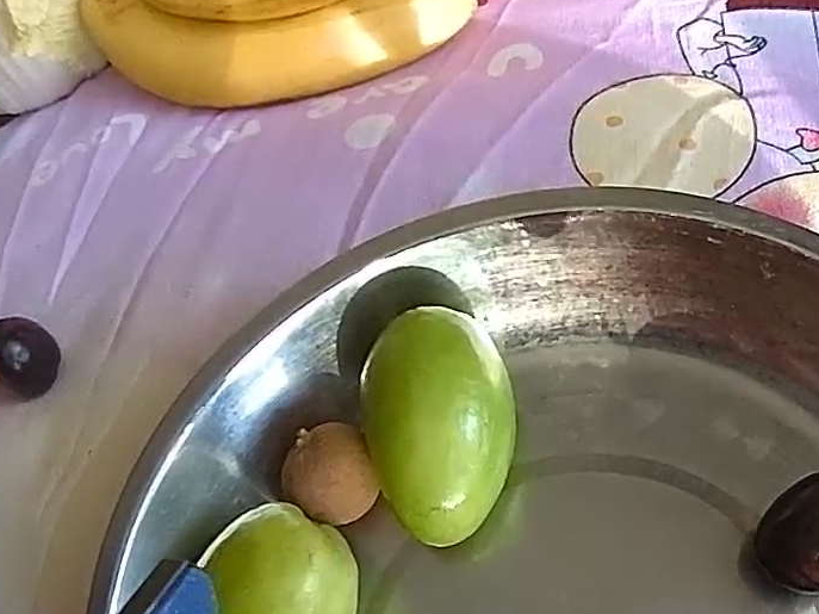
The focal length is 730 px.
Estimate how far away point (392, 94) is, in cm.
25.6
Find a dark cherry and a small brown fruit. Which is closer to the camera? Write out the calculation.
Dark cherry: at (813, 534), depth: about 15.1 cm
Small brown fruit: at (330, 481), depth: about 17.2 cm
Depths: 15.1 < 17.2
Closer: dark cherry
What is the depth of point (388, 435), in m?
0.165
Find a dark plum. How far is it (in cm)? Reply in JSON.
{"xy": [25, 357], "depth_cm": 20.5}
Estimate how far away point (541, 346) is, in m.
0.198
